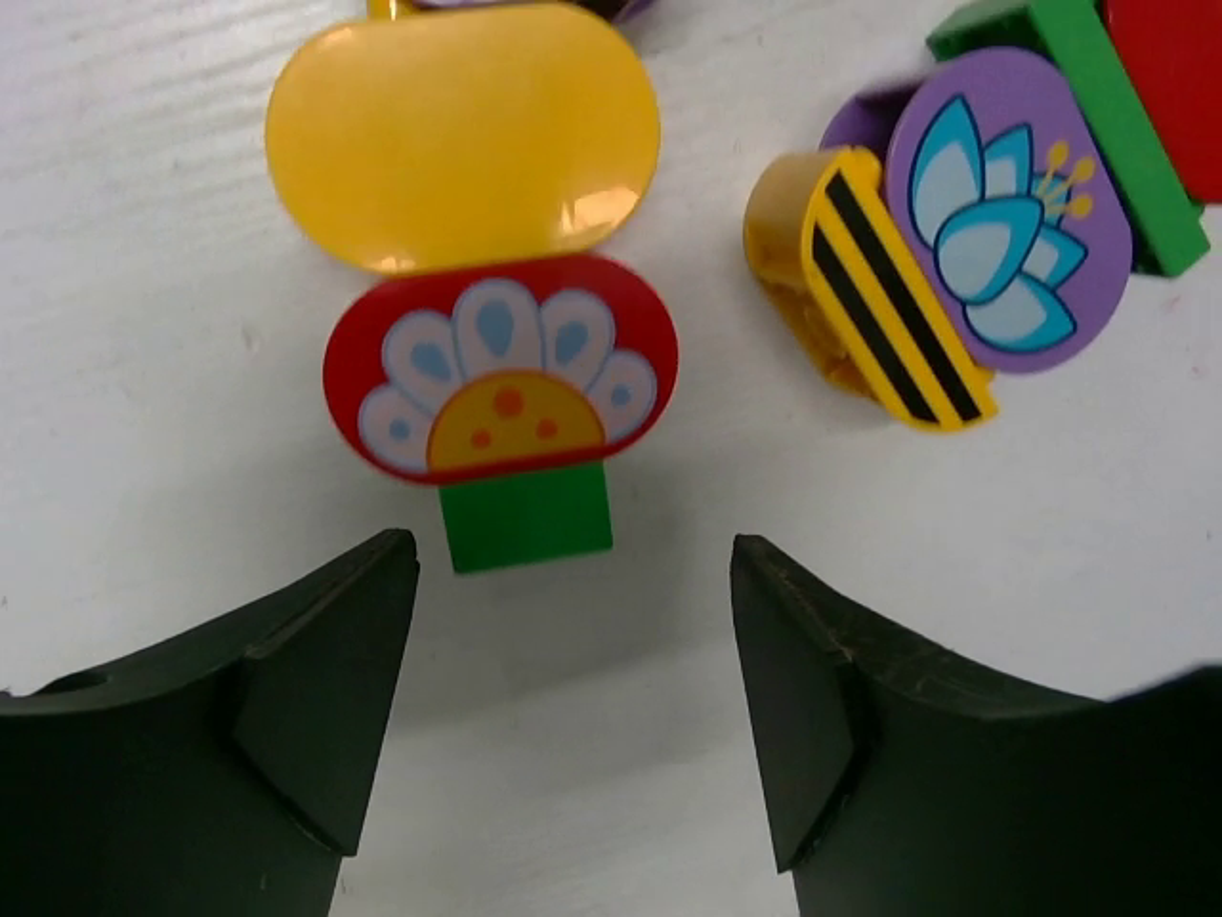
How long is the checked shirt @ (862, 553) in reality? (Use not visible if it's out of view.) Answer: not visible
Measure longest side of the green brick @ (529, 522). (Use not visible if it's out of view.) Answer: 3.1 centimeters.
